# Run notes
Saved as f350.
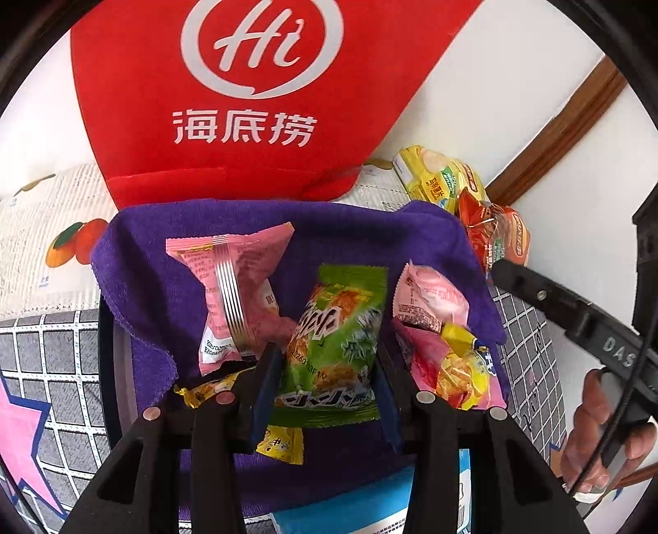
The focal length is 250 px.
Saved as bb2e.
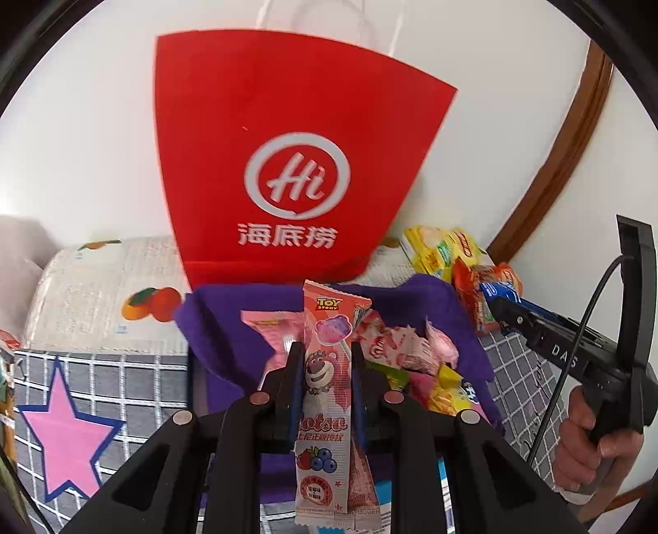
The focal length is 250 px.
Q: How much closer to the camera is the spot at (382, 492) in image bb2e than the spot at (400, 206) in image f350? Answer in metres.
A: 0.153
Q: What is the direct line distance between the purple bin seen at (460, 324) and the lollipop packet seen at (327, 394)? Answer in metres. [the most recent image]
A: 0.273
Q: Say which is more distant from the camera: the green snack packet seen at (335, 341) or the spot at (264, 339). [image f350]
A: spot at (264, 339)
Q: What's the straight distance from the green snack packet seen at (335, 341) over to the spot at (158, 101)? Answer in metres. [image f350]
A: 0.164
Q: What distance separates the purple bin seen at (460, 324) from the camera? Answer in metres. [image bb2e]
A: 0.301
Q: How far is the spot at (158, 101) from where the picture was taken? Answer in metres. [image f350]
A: 0.093
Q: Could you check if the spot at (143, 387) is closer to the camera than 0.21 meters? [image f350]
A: yes
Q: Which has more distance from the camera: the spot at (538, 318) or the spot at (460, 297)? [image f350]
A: spot at (538, 318)
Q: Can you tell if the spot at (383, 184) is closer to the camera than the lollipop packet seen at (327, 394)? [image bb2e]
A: no
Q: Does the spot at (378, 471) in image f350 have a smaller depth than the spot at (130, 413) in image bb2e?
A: yes
